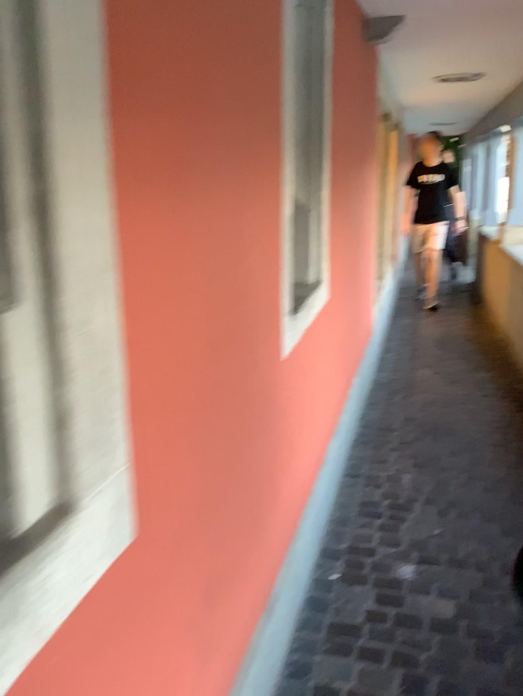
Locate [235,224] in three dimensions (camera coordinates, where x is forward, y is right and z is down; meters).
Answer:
(1.31, -0.05, -0.24)

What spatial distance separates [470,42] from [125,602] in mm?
3855

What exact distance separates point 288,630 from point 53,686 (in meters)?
1.37

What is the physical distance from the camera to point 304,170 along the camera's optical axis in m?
2.39

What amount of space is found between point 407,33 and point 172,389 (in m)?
3.17

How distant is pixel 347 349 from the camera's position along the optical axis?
11.6 ft

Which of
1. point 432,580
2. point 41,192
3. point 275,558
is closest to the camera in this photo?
point 41,192

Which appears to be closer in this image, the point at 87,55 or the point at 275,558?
the point at 87,55

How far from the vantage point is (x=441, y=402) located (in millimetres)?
4132

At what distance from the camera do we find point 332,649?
198cm

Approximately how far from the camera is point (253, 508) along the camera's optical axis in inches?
64.0

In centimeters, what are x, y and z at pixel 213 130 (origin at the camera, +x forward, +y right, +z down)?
(114, -8, -37)

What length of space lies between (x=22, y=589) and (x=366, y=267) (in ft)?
11.2

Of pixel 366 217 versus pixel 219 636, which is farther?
pixel 366 217

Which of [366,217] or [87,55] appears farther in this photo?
[366,217]

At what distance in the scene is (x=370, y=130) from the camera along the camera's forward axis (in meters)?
3.55

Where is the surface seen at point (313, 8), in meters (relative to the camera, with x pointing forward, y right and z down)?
(2.28, 0.18, -1.16)

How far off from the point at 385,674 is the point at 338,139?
242 centimetres

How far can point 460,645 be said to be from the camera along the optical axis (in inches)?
77.4

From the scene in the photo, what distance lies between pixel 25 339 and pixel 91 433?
159mm

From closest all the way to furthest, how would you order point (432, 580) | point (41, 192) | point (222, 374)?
point (41, 192) → point (222, 374) → point (432, 580)

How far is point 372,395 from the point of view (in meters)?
4.29

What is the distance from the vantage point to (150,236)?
36.7 inches
